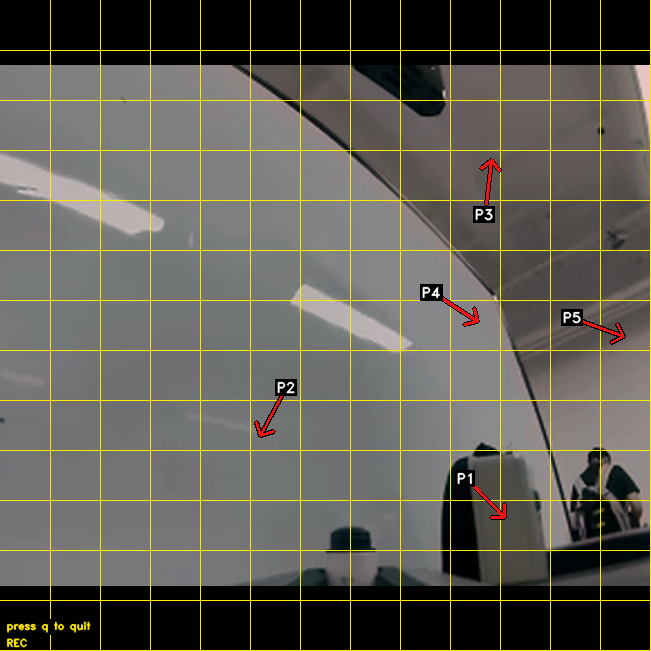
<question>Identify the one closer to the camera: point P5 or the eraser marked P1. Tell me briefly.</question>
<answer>The eraser marked P1 sits closer.</answer>
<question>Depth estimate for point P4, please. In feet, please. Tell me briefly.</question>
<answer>Depth: 2 feet.</answer>
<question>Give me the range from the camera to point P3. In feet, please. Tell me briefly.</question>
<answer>Somewhere near 7 feet.</answer>
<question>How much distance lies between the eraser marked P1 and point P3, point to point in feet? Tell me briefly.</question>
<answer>I'd say 9 feet.</answer>
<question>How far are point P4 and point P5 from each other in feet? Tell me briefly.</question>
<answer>My estimate is 11 feet.</answer>
